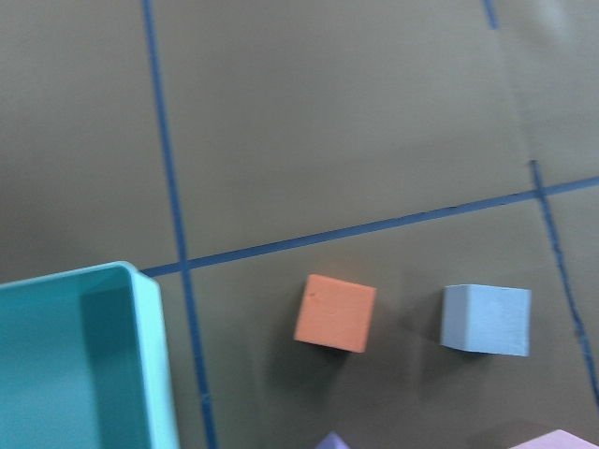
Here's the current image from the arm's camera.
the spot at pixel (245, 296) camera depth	45.9 cm.
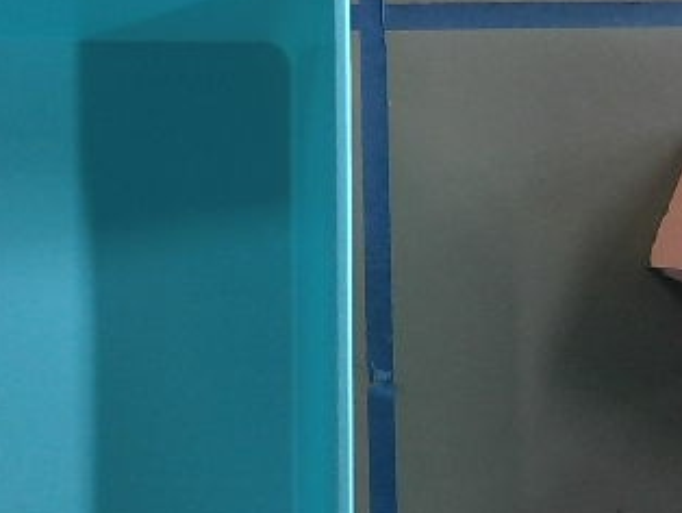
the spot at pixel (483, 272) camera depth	38.6 cm.
